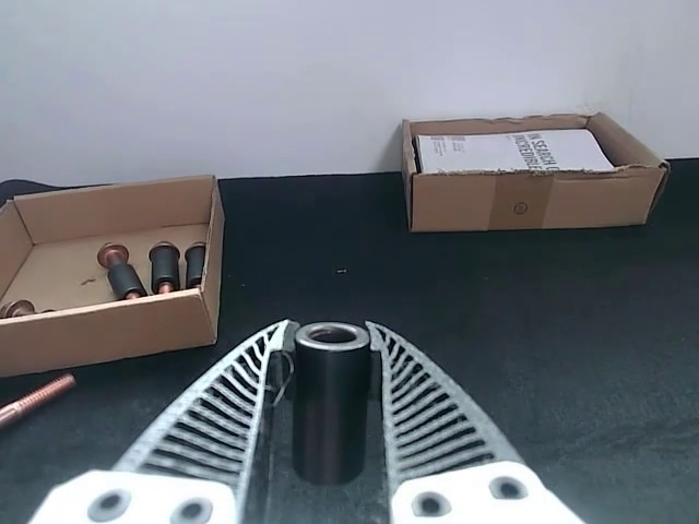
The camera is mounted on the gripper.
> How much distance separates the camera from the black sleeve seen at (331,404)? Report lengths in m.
About 0.121 m from the camera.
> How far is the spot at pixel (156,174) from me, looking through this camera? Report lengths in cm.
Around 49.4 cm.
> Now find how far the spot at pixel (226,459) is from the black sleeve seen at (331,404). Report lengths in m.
Just about 0.038 m.
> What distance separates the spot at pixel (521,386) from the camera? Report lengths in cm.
Approximately 27.1 cm.
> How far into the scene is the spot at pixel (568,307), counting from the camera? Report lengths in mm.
Roughly 321 mm from the viewpoint.
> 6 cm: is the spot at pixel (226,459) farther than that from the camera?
Yes.
